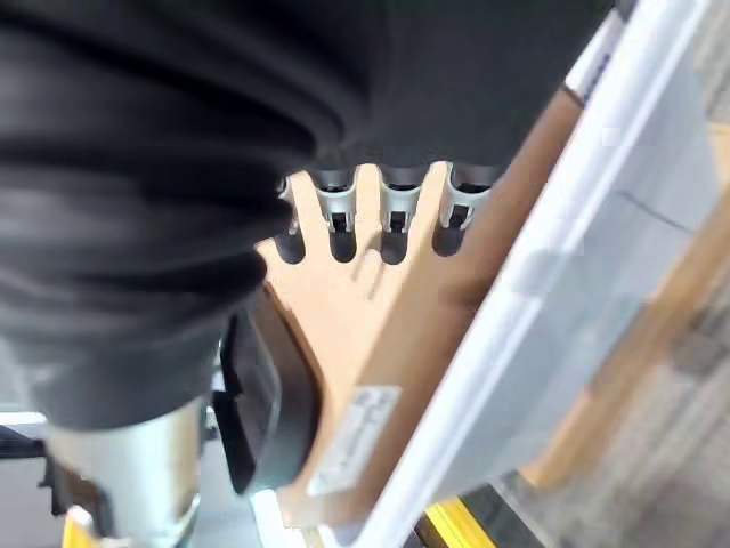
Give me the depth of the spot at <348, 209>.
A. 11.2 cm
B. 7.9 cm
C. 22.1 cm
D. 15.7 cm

D

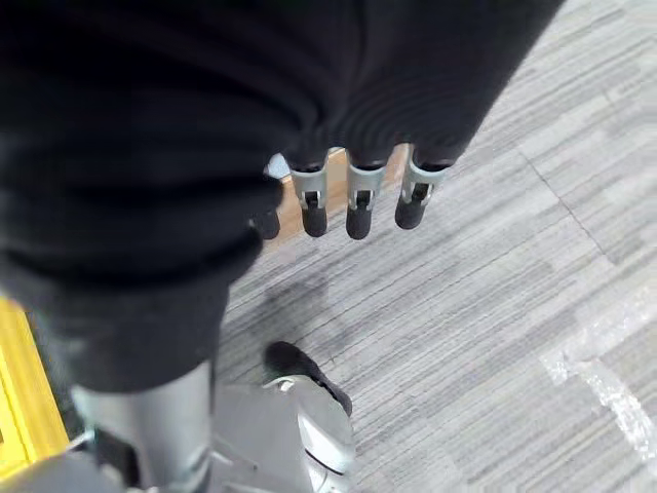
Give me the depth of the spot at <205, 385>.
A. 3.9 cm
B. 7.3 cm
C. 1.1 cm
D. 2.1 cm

B

